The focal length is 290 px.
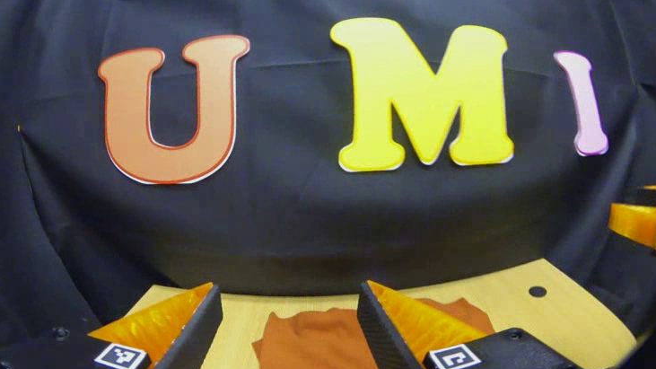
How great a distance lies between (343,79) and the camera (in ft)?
1.304

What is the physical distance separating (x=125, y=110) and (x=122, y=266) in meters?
0.415

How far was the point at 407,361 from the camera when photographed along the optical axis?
78 mm

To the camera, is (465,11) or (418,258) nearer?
(465,11)

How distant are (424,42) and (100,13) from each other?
57.4cm

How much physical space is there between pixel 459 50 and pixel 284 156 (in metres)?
0.350

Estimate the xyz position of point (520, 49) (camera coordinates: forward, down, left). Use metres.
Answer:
(0.385, -0.268, -0.366)

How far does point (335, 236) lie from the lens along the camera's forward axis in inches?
19.86

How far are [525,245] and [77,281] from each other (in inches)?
42.31

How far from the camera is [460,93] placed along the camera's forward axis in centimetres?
41.3

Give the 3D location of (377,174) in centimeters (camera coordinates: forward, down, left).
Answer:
(45.7, -1.7, -8.0)

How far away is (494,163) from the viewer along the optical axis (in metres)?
0.457

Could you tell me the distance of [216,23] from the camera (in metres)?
0.344

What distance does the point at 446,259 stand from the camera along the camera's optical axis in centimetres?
56.4

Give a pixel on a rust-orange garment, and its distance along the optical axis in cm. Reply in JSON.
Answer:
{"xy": [318, 366], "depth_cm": 44.2}

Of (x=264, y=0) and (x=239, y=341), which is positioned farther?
(x=239, y=341)

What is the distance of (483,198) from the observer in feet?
1.615
